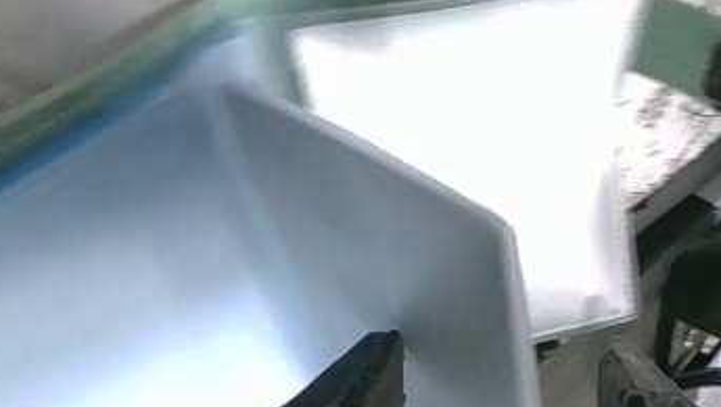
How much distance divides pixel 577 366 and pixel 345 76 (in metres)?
0.171

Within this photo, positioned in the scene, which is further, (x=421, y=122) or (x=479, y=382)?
(x=421, y=122)

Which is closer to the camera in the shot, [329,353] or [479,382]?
[479,382]

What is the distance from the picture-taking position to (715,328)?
11.4 centimetres

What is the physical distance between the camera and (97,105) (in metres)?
0.135

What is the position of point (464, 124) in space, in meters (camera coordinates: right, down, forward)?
(0.020, -0.015, 0.166)

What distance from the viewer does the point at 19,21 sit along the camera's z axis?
0.127 metres

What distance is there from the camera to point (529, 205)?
0.180 m

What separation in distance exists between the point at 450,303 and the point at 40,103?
0.205 feet

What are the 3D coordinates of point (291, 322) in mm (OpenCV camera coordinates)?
(-12, 22, 170)

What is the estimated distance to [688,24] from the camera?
238mm

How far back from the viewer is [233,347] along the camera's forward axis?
168mm

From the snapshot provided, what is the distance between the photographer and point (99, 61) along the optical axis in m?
0.137

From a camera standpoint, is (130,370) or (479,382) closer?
(479,382)

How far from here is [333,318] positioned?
0.521ft

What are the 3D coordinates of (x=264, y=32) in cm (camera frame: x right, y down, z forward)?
(-1.4, -2.6, 14.3)

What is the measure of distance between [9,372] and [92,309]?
0.014 meters

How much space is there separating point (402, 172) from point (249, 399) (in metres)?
0.078

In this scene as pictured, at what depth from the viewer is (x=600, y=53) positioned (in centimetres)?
16.0

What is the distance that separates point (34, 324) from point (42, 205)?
0.065 feet

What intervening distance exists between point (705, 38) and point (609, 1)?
11.0 centimetres

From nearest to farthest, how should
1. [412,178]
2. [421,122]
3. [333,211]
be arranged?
[412,178]
[333,211]
[421,122]

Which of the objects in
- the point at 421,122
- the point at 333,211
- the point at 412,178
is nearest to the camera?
the point at 412,178
